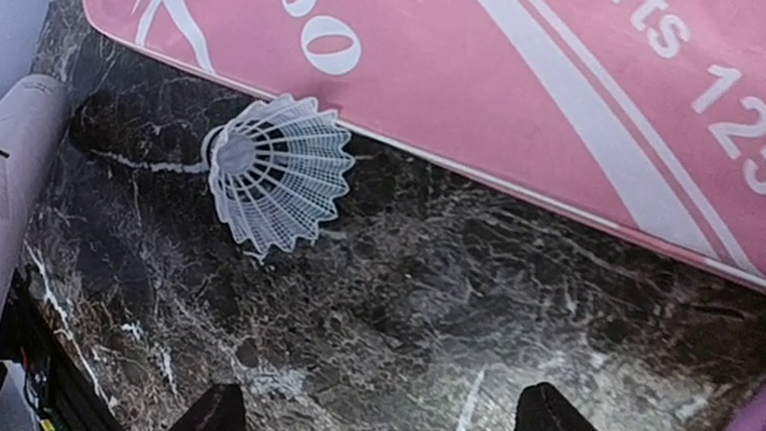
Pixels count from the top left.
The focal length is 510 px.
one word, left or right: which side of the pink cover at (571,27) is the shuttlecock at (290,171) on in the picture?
left
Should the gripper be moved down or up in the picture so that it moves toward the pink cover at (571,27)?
up
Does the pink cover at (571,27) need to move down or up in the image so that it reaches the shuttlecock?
down
